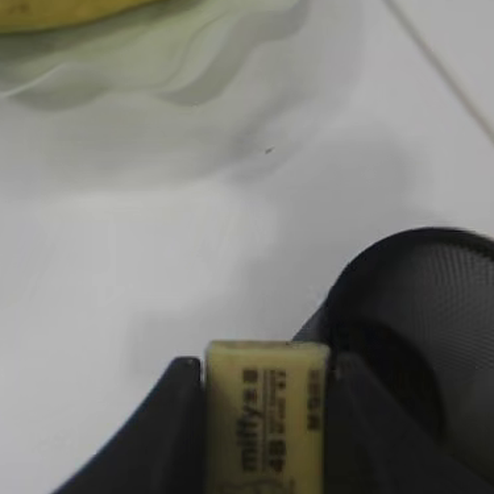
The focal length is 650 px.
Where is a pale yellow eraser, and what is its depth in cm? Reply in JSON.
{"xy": [262, 438], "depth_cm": 11.1}
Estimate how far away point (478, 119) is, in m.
0.36
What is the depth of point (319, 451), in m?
0.11
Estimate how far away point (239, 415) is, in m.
0.11
